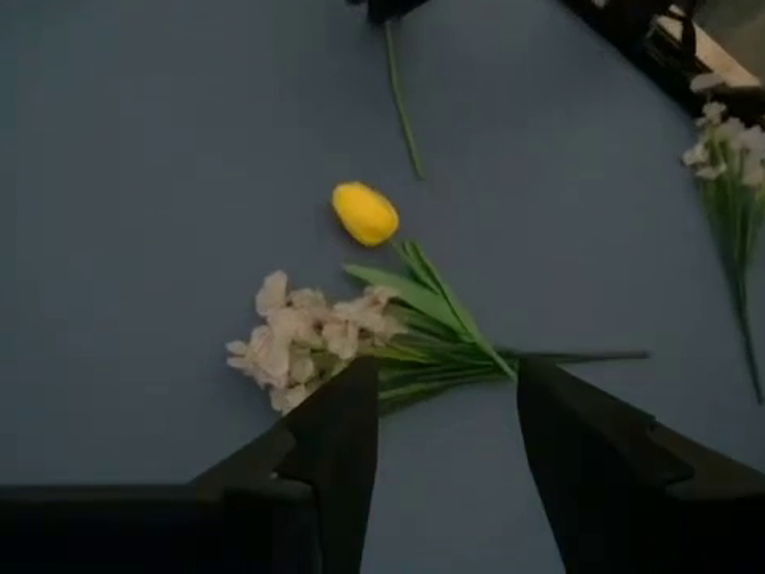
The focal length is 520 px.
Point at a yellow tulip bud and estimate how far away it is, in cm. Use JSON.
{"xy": [365, 212], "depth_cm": 34.3}
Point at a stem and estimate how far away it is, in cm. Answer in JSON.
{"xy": [391, 53], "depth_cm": 44.8}
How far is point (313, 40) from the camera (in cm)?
42.0
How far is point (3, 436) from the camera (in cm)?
24.3
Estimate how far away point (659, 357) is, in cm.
43.4
